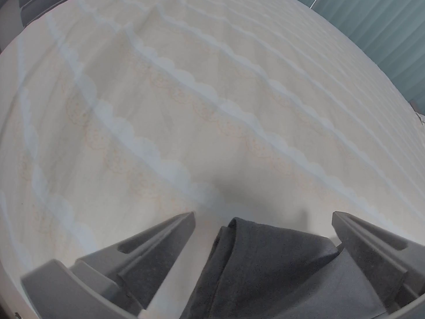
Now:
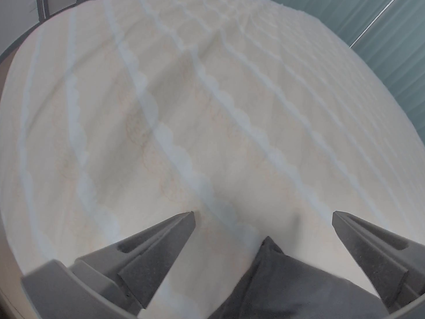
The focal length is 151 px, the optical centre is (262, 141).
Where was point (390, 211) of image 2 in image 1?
[375, 152]
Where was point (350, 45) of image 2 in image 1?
[310, 6]
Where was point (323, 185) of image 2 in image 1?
[290, 130]
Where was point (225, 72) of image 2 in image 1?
[163, 40]
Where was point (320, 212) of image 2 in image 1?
[292, 159]
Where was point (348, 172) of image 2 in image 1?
[319, 116]
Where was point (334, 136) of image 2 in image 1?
[295, 82]
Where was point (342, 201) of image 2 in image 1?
[317, 145]
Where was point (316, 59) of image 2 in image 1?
[268, 17]
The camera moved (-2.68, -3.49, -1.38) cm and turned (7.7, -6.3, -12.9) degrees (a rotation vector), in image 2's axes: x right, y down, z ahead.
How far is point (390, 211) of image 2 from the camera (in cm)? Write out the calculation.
Same point in image 1: (375, 152)
Lens distortion: too large to triangulate
Estimated depth ≈ 21.9 cm
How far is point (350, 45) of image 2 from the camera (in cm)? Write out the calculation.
Same point in image 1: (310, 6)
Lens distortion: too large to triangulate
Estimated depth ≈ 106.5 cm
